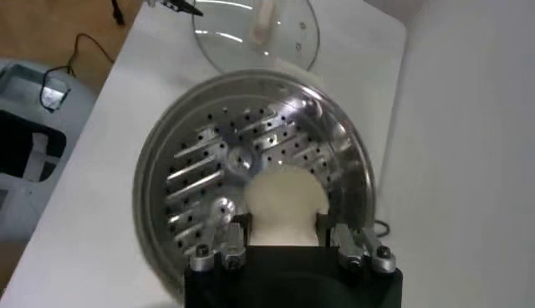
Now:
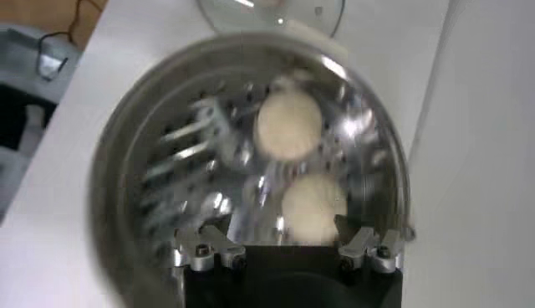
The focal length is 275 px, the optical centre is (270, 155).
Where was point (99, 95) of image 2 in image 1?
[109, 126]
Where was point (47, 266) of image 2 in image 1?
[60, 282]
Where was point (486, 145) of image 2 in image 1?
[450, 160]
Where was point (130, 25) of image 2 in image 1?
[137, 65]
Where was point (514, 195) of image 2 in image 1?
[476, 204]
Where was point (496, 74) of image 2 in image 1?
[453, 100]
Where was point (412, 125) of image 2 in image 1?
[384, 145]
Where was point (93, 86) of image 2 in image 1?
[103, 118]
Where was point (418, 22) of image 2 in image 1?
[384, 56]
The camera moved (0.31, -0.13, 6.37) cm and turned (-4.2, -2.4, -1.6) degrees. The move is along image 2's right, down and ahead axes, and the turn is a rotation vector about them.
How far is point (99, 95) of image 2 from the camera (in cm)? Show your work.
Same point in image 1: (109, 126)
Lens distortion: small
Without the rotation = (109, 126) rotated by (4.2, 2.4, 1.6) degrees = (124, 102)
Shift in x = 124 - 99 = 25 px
Pixels from centre = 124 - 270 = -146 px
Depth = (focal length * move right - pixels from centre * move ahead) / shift = (275 * 0.31 - (-146) * 6.37) / 25 = (85.25 - (-930.02)) / 25 = 1015.27 / 25 = 40.6 cm
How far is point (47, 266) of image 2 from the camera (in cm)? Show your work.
Same point in image 1: (60, 282)
Lens distortion: small
Without the rotation = (60, 282) rotated by (4.2, 2.4, 1.6) degrees = (80, 250)
Shift in x = 80 - 47 = 33 px
Pixels from centre = 80 - 270 = -190 px
Depth = (focal length * move right - pixels from centre * move ahead) / shift = (275 * 0.31 - (-190) * 6.37) / 33 = (85.25 - (-1210.3)) / 33 = 1295.55 / 33 = 39.3 cm
